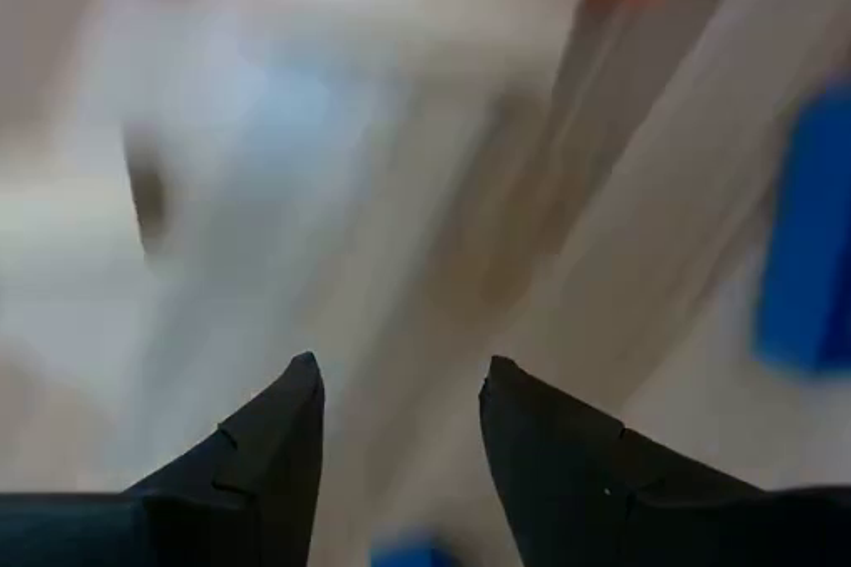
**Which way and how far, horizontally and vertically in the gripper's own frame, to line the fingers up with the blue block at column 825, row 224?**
97 millimetres right, then 29 millimetres up

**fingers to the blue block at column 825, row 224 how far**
approx. 103 millimetres

